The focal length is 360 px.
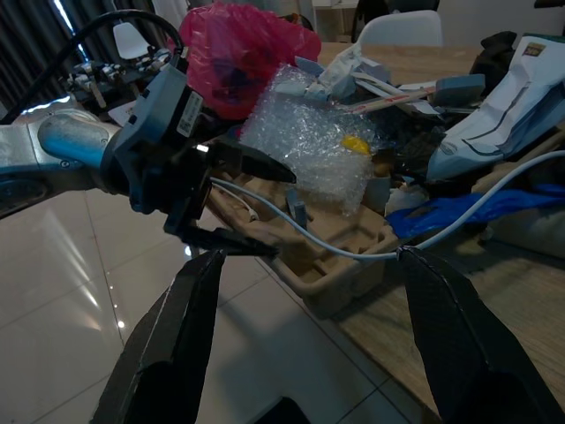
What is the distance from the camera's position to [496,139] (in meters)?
0.308

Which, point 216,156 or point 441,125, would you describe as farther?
point 441,125

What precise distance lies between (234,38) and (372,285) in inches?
13.31

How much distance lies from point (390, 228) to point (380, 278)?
1.71 inches

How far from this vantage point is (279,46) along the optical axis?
0.462 metres

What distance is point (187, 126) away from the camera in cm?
24.7

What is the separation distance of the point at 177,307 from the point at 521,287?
0.884ft

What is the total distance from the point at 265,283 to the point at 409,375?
1.070 m

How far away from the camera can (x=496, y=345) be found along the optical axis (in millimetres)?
68

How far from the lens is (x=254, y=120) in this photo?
43.9 centimetres

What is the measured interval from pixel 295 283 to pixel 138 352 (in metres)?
0.191

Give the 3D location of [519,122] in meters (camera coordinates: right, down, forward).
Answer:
(0.206, -0.074, 0.304)

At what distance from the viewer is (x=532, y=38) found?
1.063 ft

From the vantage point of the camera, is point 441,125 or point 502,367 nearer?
point 502,367

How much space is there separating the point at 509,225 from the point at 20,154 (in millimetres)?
378

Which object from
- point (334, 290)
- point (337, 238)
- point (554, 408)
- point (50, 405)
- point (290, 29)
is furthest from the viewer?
point (50, 405)

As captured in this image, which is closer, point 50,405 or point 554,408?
point 554,408

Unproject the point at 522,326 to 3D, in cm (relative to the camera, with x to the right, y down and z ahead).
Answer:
(16.0, 8.0, 23.4)

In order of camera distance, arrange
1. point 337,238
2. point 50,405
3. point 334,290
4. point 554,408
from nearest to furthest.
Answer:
point 554,408 → point 334,290 → point 337,238 → point 50,405

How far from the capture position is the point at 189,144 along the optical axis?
0.824 feet

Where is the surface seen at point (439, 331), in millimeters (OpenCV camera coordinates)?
(37, 29, 82)

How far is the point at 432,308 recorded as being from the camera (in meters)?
0.086

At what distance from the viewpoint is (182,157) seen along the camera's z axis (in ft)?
0.804
